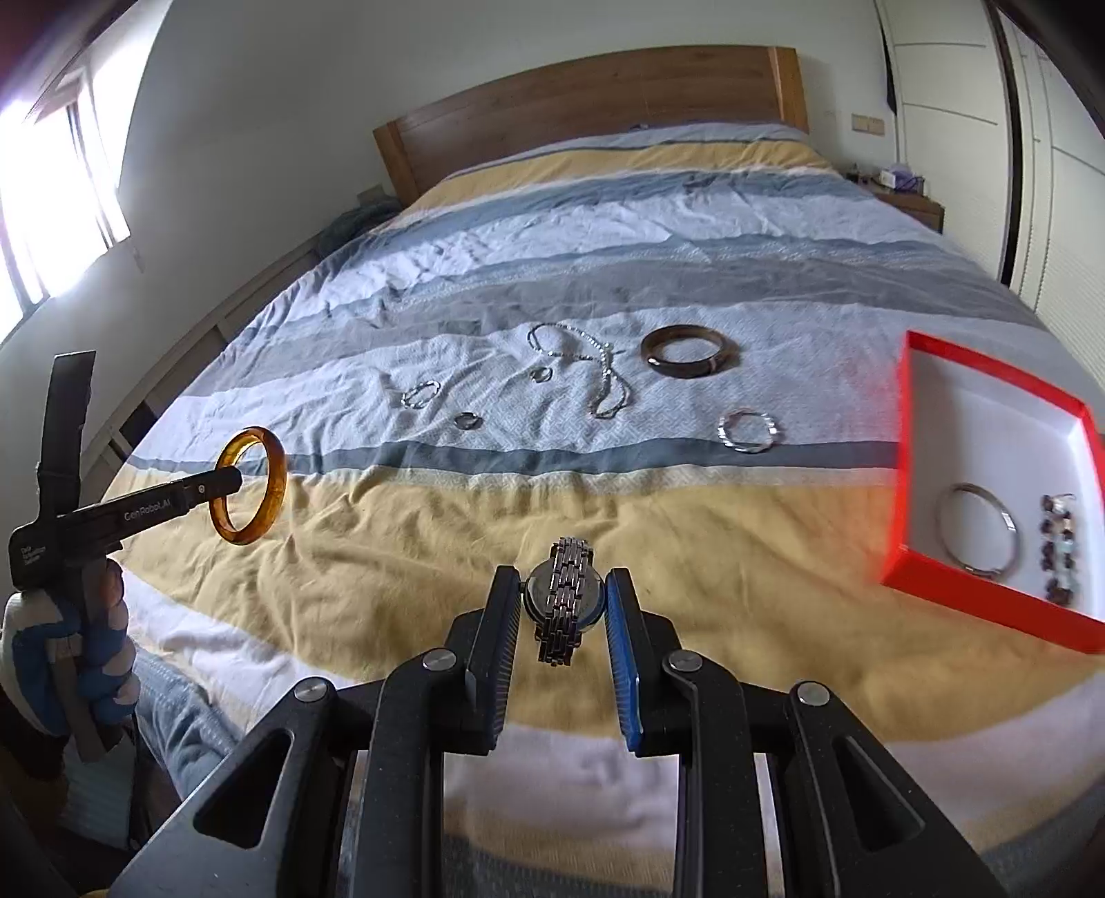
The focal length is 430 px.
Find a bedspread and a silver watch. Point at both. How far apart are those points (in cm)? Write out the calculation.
Bedspread: at (484, 539), depth ≈ 26.0 cm
Silver watch: at (565, 595), depth ≈ 11.3 cm
Gap across the image ≈ 5.0 cm
Depth gap = 26.0 - 11.3 = 14.7 cm
Total distance = sqrt(gap across the image^2 + depth gap^2) = sqrt(5.0^2 + 14.7^2) = 15.5 cm
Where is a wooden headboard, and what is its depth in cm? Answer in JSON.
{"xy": [594, 104], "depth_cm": 122.1}
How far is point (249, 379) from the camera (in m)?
0.61
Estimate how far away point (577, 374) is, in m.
0.35
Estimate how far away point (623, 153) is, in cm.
109.6
